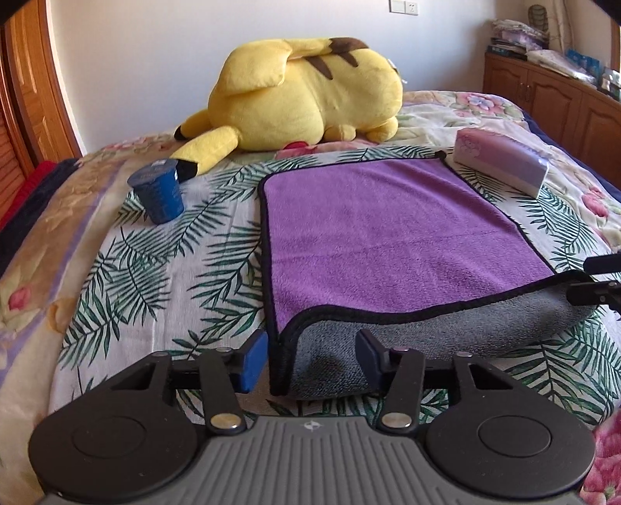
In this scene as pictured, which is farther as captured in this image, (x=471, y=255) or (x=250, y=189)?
(x=250, y=189)

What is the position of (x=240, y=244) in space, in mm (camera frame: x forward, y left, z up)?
(280, 72, 24)

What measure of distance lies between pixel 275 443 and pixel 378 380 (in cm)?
5.3

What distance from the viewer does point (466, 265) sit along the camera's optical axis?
233 mm

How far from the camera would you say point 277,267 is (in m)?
0.24

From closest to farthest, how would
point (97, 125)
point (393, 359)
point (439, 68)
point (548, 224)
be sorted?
point (393, 359) < point (548, 224) < point (97, 125) < point (439, 68)

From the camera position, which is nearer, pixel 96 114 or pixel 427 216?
pixel 427 216

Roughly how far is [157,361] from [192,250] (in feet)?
0.69

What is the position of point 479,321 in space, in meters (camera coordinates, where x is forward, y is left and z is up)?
(0.181, -0.120, -0.037)

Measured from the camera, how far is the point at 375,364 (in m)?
0.10

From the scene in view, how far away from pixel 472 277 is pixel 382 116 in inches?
16.07

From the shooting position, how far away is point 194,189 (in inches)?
14.51

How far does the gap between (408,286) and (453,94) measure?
86.2 centimetres

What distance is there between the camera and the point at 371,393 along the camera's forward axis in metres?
0.17

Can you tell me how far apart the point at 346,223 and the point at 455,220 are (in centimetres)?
12.0

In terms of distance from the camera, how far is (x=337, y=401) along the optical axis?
166mm

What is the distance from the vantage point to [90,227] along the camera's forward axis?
0.35m

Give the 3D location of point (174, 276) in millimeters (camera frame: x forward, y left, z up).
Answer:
(254, 133, -7)

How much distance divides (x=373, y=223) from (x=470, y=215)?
4.71 inches

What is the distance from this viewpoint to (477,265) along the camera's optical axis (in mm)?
234

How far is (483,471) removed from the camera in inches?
1.52

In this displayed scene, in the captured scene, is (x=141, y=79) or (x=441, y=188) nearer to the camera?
(x=441, y=188)

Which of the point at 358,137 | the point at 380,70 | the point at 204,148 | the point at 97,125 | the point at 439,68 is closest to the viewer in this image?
the point at 204,148
